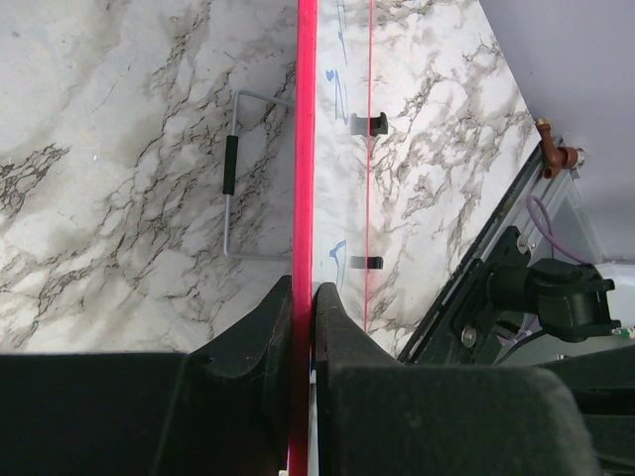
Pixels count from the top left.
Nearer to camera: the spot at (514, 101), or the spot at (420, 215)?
spot at (420, 215)
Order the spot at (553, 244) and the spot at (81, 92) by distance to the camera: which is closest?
spot at (81, 92)
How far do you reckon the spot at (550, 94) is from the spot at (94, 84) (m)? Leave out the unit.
0.646
